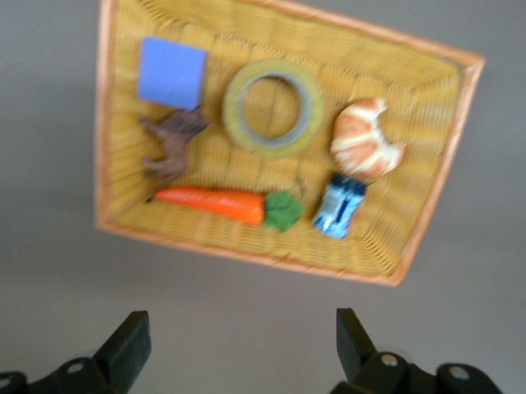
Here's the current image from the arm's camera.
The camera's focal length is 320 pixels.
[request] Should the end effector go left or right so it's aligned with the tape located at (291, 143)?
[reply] Right.
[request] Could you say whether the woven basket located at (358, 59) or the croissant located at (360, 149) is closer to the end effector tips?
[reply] The croissant.
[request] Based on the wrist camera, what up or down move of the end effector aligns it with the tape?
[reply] Up: 0.099 m.
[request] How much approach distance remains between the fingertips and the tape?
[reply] About 0.215 m.
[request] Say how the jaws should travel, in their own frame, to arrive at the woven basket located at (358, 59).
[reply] Right: 0.119 m / up: 0.193 m / forward: 0.216 m.
